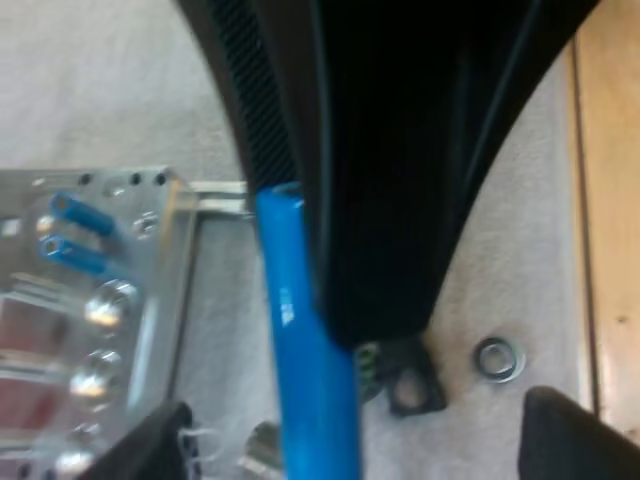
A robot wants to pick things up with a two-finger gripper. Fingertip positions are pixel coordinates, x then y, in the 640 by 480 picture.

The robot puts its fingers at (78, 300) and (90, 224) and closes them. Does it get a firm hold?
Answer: No

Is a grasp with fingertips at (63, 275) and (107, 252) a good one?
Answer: Yes

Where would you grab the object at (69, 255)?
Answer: [[54, 266], [112, 247]]

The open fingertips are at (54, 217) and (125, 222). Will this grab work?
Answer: Yes

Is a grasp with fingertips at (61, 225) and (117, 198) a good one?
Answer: Yes

